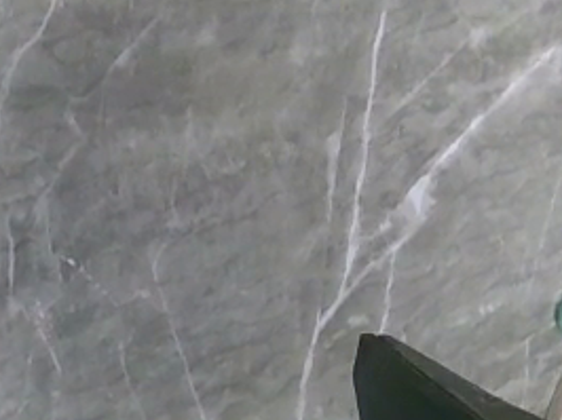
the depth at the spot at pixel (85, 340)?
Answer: 307 mm.
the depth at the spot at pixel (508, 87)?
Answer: 354 mm.
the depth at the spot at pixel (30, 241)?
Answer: 293 mm.
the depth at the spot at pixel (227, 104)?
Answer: 311 mm.
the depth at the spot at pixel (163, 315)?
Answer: 317 mm.
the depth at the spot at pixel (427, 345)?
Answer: 362 mm.
